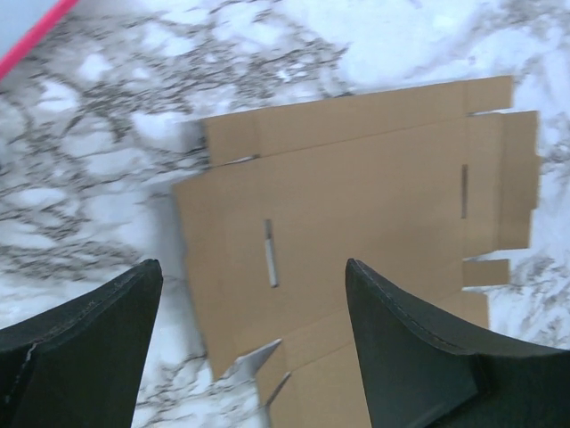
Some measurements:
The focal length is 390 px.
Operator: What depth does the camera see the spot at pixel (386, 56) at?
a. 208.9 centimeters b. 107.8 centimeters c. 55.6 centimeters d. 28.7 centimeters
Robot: d. 28.7 centimeters
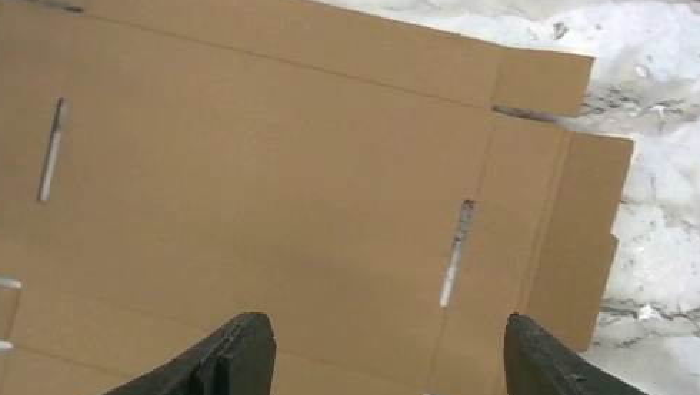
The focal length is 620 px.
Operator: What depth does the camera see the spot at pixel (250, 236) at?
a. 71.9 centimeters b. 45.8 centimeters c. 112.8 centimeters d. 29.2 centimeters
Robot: d. 29.2 centimeters
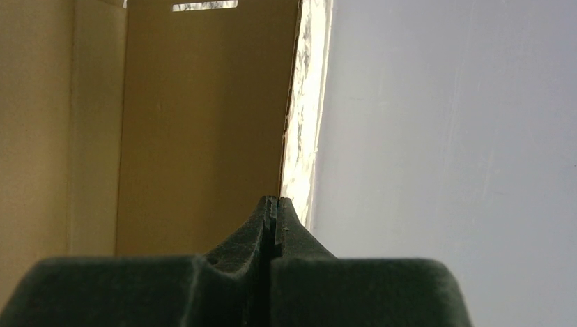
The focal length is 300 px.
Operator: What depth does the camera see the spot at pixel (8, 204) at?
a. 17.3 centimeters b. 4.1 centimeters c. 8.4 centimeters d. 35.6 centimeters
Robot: a. 17.3 centimeters
